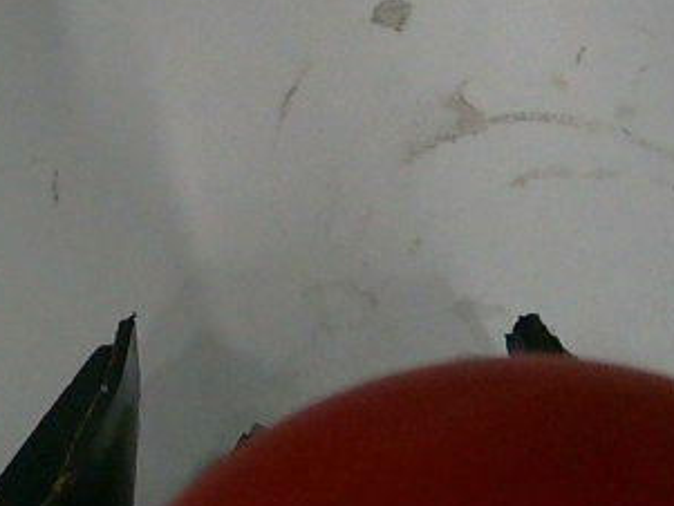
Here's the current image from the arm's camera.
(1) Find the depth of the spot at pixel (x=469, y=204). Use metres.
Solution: 0.109
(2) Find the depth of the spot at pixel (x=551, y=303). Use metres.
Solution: 0.104
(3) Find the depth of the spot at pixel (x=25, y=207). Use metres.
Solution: 0.107
